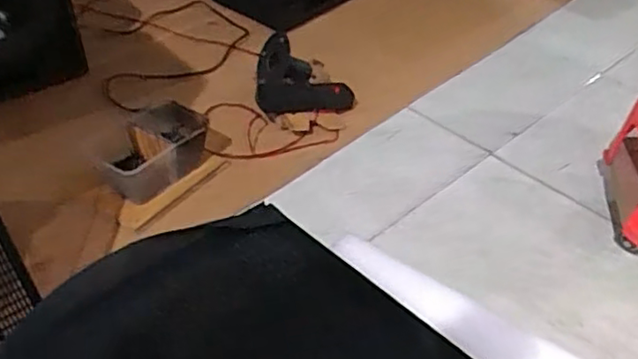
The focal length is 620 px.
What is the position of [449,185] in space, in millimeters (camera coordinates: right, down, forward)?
(209, 11, 994)

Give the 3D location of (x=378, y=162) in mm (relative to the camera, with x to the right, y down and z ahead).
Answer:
(96, -26, 1012)

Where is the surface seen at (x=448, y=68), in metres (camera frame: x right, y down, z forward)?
(0.265, -0.225, 1.282)

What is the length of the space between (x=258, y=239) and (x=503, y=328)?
0.653ft

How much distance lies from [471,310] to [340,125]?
628 mm

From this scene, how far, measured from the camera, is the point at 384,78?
1.229 meters

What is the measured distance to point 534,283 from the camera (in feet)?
2.796

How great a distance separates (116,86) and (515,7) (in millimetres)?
877

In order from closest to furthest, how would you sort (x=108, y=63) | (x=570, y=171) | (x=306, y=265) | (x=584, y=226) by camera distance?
(x=306, y=265) → (x=584, y=226) → (x=570, y=171) → (x=108, y=63)

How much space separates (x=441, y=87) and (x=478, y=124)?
0.109 metres

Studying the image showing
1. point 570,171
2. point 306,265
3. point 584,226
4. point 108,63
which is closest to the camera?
point 306,265

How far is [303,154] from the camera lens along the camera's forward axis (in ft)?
3.388

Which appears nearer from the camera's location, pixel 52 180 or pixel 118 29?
pixel 52 180

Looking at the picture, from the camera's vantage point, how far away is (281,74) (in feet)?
3.561

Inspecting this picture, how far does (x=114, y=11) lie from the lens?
128.7 cm

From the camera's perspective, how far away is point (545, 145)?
1.073m

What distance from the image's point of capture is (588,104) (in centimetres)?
116.2

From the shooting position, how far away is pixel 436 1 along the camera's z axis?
4.437 ft

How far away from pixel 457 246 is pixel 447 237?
0.020 meters

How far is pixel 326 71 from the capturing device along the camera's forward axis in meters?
1.153

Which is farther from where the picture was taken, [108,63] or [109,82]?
[108,63]

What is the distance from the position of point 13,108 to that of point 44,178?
152 millimetres

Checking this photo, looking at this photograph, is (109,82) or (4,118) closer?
(4,118)
